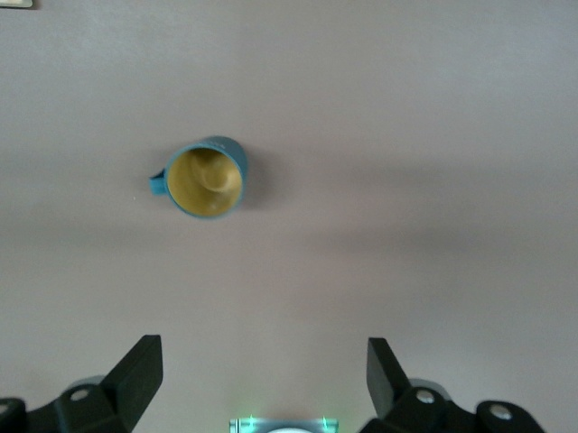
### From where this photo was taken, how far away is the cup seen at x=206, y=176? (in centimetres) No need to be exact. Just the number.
46

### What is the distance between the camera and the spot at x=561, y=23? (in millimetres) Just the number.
411

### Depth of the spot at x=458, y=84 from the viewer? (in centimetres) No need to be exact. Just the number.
43

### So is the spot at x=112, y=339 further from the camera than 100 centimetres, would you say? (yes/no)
no

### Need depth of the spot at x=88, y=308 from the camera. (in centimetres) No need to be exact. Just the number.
52

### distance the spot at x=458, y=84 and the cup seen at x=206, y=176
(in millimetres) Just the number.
339

